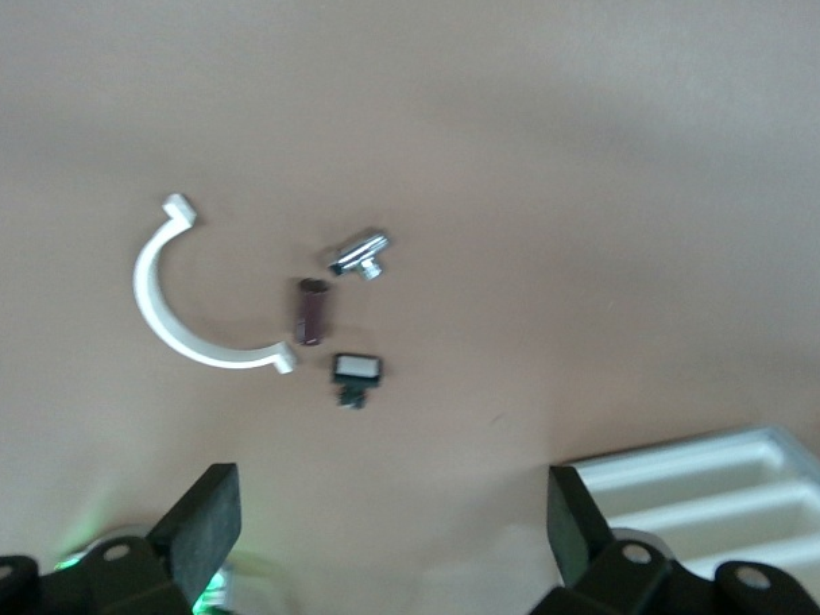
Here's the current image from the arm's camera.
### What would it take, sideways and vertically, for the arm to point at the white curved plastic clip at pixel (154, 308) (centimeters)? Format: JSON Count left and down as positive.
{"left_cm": 24.7, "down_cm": -2.3}

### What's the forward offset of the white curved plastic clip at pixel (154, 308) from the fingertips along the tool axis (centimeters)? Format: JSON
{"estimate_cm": 33.0}

